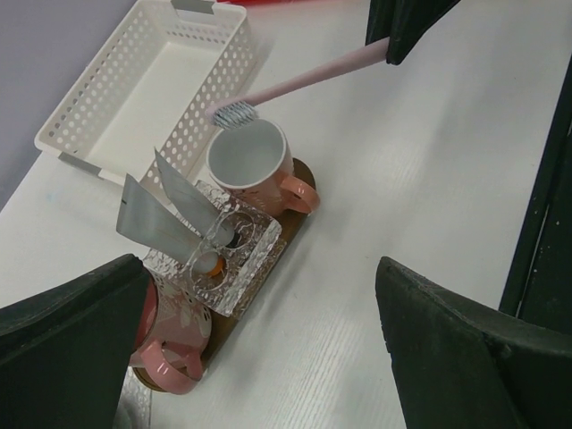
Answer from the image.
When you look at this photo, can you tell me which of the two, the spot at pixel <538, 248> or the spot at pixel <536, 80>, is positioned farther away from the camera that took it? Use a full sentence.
In this photo, of the spot at pixel <538, 248> and the spot at pixel <536, 80>, the more distant one is the spot at pixel <536, 80>.
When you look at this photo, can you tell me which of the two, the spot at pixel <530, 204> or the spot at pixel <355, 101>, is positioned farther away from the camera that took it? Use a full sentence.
In this photo, of the spot at pixel <530, 204> and the spot at pixel <355, 101>, the more distant one is the spot at pixel <355, 101>.
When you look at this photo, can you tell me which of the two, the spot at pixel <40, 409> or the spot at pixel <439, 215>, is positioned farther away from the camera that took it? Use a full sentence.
In this photo, of the spot at pixel <40, 409> and the spot at pixel <439, 215>, the more distant one is the spot at pixel <439, 215>.
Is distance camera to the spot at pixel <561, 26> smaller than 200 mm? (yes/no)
no
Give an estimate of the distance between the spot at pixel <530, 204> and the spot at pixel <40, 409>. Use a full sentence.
The distance separating the spot at pixel <530, 204> and the spot at pixel <40, 409> is roughly 463 mm.
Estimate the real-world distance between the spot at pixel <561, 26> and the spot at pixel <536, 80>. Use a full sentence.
The Euclidean distance from the spot at pixel <561, 26> to the spot at pixel <536, 80> measures 91 mm.
